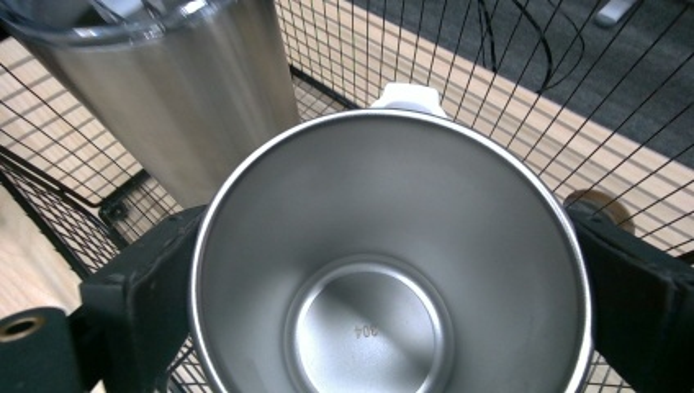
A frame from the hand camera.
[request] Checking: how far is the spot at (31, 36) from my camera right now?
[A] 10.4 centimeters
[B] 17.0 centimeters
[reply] [A] 10.4 centimeters
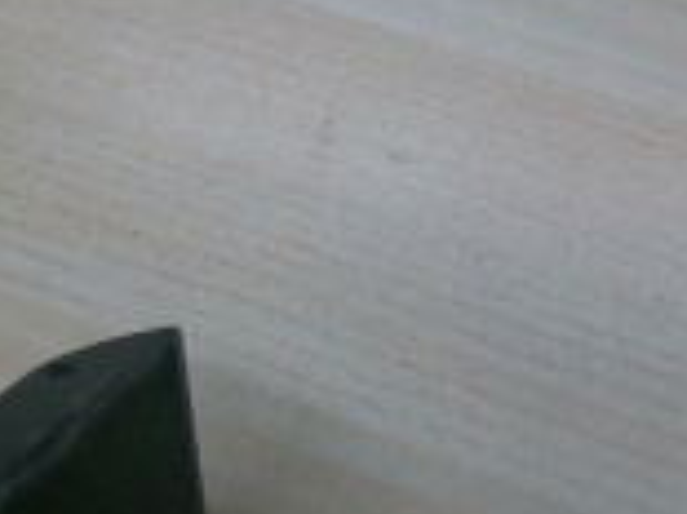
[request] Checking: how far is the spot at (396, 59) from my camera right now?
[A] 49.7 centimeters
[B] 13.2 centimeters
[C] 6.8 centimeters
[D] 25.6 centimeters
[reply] [B] 13.2 centimeters
